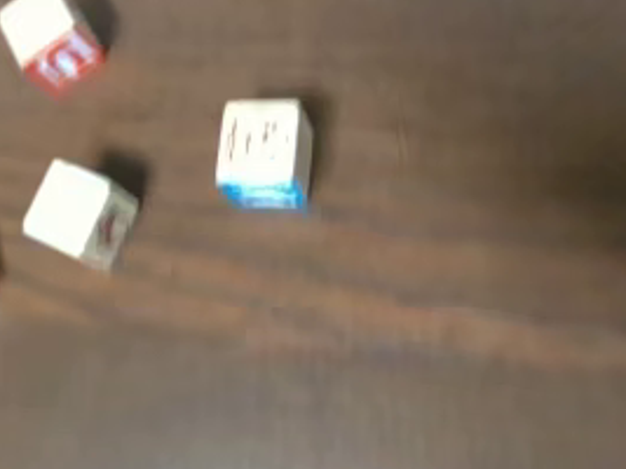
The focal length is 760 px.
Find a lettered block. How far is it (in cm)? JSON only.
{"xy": [263, 162], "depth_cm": 27.9}
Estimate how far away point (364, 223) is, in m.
0.294
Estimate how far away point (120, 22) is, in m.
0.346
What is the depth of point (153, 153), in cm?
32.7
